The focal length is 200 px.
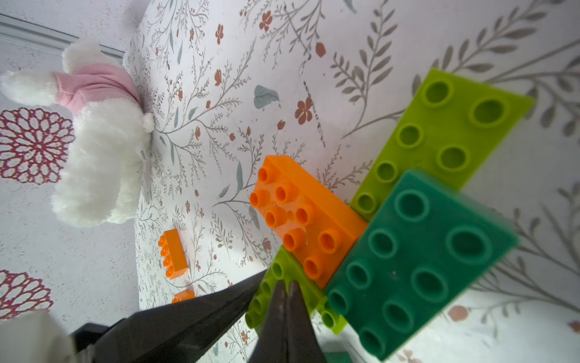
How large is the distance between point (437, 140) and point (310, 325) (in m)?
0.074

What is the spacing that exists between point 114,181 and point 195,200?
16.3 cm

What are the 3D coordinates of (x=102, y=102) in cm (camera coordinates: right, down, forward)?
(-30.4, -11.5, 33.1)

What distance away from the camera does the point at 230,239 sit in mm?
221

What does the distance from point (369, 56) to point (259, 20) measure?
0.108 m

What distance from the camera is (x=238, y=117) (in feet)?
0.646

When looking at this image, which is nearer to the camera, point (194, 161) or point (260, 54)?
point (260, 54)

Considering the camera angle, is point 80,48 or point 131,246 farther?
point 131,246

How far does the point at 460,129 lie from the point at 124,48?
764mm

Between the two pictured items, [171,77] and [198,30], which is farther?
[171,77]

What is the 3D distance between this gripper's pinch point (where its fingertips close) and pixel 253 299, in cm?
3.5

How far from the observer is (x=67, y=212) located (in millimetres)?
285

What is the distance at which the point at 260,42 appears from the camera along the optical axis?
170 millimetres

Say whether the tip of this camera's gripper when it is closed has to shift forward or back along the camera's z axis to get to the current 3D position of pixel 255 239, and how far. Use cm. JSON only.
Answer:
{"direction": "forward", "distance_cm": 9.6}

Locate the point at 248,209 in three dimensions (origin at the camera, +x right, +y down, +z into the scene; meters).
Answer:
(-0.038, 0.029, 0.196)

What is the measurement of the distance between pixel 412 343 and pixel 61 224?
777mm

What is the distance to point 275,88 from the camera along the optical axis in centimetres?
16.1

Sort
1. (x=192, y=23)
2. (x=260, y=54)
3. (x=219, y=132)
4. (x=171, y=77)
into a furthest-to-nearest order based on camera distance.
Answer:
(x=171, y=77)
(x=192, y=23)
(x=219, y=132)
(x=260, y=54)

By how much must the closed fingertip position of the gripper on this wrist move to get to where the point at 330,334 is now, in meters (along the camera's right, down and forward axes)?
(0.029, 0.050, 0.044)

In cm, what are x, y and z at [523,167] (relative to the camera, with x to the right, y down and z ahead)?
(8.9, -0.3, 7.6)

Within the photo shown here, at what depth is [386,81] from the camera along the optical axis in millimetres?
106

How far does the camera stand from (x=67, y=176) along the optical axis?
0.290 meters

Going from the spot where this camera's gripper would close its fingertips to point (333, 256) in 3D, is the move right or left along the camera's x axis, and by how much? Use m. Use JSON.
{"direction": "right", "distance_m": 0.018}

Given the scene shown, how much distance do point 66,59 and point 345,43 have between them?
0.481 m

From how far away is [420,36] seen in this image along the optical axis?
0.312 ft

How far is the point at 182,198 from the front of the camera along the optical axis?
1.013 ft

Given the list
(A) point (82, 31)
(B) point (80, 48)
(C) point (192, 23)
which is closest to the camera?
(C) point (192, 23)
